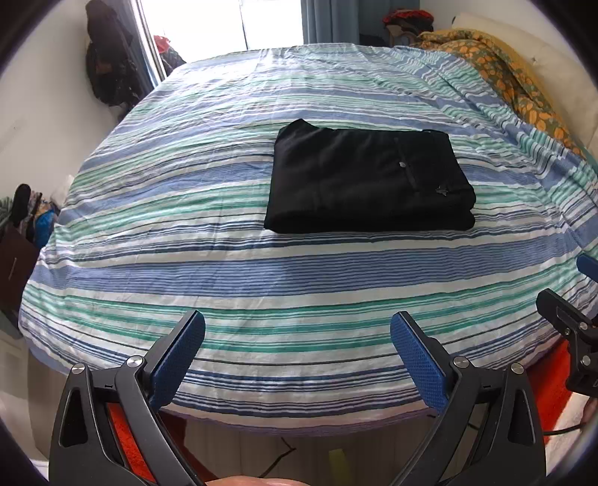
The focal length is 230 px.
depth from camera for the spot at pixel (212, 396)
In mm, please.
194 mm
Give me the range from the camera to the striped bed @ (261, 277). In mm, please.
270 mm
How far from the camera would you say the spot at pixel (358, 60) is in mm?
850 mm
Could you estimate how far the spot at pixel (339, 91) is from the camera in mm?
603 mm
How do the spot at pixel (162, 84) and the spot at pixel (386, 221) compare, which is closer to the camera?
the spot at pixel (386, 221)
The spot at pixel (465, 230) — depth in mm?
282 mm
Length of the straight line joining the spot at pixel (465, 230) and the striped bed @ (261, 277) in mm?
306 mm
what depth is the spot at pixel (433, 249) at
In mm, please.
271 mm
